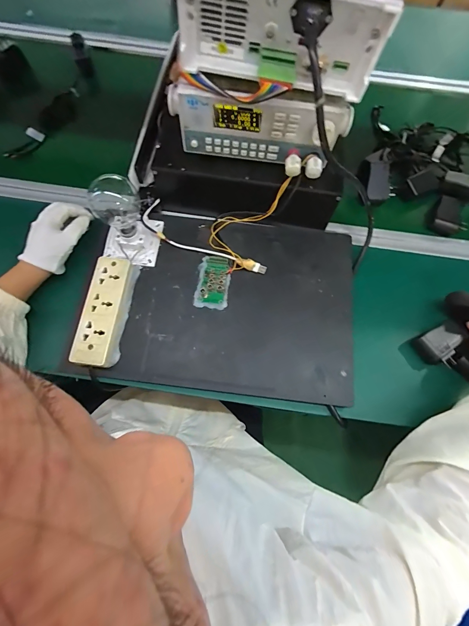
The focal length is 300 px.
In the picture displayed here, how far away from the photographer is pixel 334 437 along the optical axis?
3.389 ft

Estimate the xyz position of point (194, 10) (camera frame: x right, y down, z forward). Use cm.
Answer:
(-4.1, -31.0, 30.4)

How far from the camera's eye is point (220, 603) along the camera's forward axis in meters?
0.19

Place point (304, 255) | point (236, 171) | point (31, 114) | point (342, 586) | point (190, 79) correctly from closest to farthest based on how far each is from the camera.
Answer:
point (342, 586) → point (190, 79) → point (236, 171) → point (304, 255) → point (31, 114)

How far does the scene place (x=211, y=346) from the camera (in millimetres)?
463

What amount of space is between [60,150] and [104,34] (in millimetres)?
321

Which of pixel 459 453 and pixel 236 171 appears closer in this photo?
pixel 459 453

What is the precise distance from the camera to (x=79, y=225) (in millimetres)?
487

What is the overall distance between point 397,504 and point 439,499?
0.04 m

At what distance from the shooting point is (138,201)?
0.54m

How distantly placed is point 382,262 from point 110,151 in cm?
62.8

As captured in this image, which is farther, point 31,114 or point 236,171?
point 31,114

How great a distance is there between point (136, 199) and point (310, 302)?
0.36 metres

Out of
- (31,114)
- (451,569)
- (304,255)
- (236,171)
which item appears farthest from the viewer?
(31,114)

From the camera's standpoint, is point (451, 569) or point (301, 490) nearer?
point (451, 569)

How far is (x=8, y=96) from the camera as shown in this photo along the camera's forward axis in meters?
0.68

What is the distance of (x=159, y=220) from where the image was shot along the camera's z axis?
0.52 metres

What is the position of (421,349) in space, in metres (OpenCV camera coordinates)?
(0.297, 0.059, 0.471)

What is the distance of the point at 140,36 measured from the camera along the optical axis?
0.71 metres

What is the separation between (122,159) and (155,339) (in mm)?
475

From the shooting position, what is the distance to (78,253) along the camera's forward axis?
0.49 m

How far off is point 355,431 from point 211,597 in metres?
0.93

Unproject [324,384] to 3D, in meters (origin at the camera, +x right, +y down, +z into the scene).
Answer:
(0.136, 0.107, 0.448)
